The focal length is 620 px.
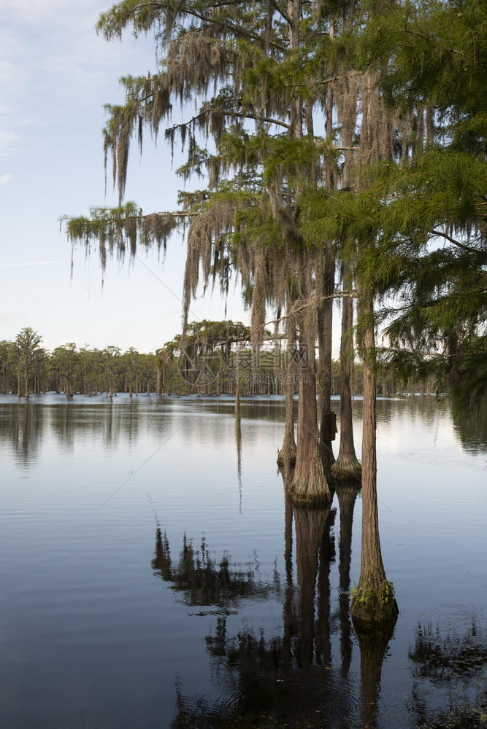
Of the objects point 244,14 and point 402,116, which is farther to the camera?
point 244,14

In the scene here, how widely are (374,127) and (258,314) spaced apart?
5.16m

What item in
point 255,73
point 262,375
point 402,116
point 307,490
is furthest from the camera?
point 262,375

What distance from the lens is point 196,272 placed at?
17078 mm

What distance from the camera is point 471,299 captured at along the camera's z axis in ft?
20.4

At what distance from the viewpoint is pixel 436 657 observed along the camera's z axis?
26.6 feet

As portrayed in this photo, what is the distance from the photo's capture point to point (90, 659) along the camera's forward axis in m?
8.13

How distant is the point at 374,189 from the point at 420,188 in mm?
576

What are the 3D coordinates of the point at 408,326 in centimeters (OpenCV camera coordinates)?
(196, -46, 732)

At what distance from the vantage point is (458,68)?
6.21m

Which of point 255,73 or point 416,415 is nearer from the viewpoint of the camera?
point 255,73

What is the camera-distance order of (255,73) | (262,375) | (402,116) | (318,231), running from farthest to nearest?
(262,375)
(255,73)
(402,116)
(318,231)

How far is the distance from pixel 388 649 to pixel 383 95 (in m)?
7.27

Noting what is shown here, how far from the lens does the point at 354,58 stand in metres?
7.86

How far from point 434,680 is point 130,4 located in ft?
57.4

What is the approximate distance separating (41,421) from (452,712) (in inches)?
1912

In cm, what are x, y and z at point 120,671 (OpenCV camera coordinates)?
(-155, 389, 780)

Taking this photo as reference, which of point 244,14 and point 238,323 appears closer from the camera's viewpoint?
point 244,14

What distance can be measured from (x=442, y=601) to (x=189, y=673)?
4.75 metres

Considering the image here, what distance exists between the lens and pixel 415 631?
29.5ft

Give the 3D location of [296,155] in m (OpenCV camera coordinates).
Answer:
(1.16, -4.56, 13.44)

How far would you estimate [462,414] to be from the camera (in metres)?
7.68

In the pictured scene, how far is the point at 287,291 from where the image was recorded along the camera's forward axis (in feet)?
45.0
